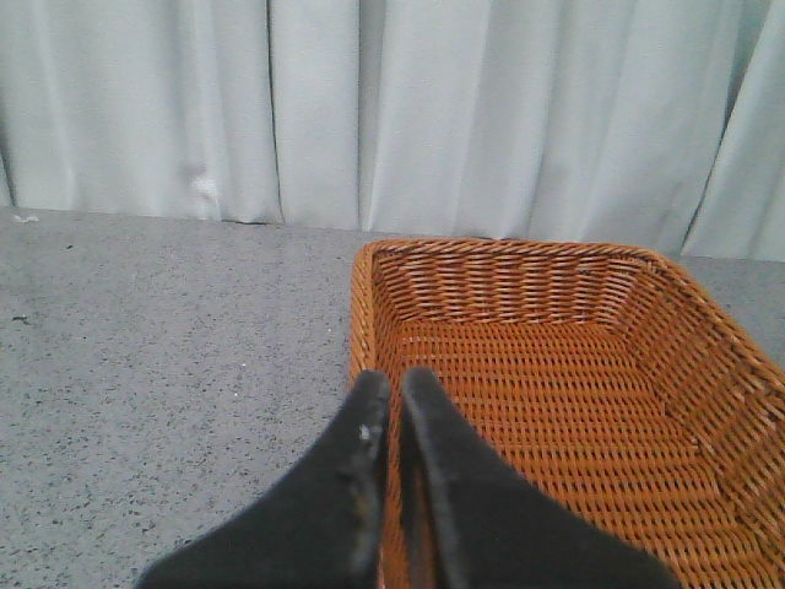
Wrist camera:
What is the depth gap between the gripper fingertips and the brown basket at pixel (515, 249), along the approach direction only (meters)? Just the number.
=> 0.345
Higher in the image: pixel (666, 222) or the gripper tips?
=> Pixel (666, 222).
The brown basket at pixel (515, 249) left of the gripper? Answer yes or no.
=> No.
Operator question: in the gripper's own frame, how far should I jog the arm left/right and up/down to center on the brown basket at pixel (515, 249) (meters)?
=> right 0.100, down 0.077
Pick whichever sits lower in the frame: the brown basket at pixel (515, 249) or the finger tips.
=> The finger tips.
